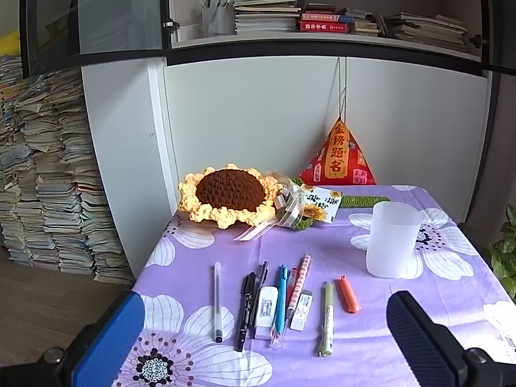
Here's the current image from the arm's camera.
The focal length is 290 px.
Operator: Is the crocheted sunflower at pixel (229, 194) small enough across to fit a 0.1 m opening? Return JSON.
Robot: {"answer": false}
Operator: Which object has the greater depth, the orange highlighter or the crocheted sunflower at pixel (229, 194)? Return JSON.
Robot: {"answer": "crocheted sunflower"}
